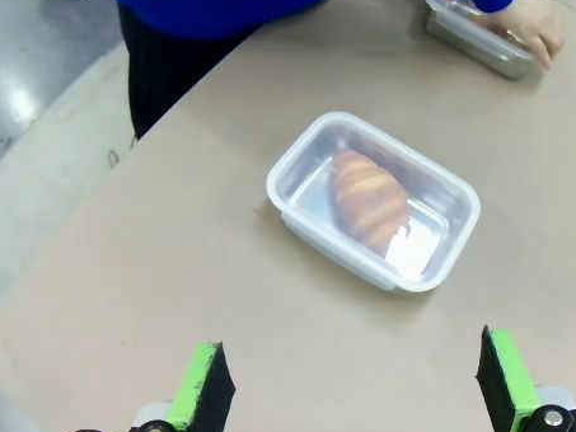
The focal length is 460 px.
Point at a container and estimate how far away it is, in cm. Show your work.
Pixel: (349, 183)
Endpoints: (286, 152), (457, 256)
Apparent size = sqrt((457 - 286)^2 + (256 - 152)^2) = 200 px
True size: about 19.3 cm
Depth = focal length * true size / apparent size = 460 * 19.3 / 200 = 44.4 cm
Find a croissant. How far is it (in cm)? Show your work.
Pixel: (371, 200)
Endpoints: (333, 171), (398, 230)
Apparent size = sqrt((398 - 333)^2 + (230 - 171)^2) = 88 px
True size: about 9.3 cm
Depth = focal length * true size / apparent size = 460 * 9.3 / 88 = 48.6 cm
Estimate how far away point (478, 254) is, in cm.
48.5
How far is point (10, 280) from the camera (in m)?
1.261
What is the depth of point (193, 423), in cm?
10.4
